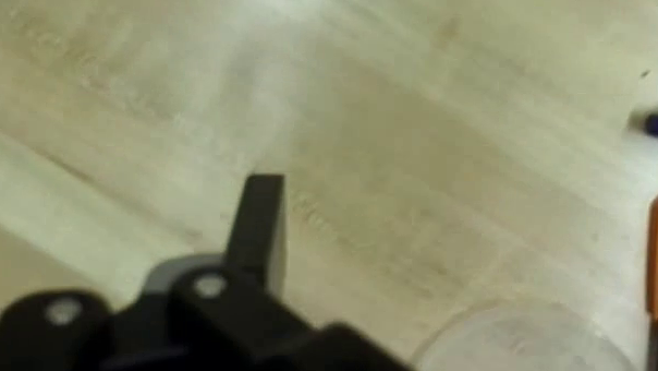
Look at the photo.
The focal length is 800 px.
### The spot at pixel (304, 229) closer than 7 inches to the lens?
no

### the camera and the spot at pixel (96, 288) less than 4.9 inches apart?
no

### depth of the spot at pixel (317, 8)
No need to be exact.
I'd estimate 10 inches.

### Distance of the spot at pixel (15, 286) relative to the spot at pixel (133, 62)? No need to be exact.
Straight line: 3 inches.

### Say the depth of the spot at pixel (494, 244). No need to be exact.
10 inches or so.

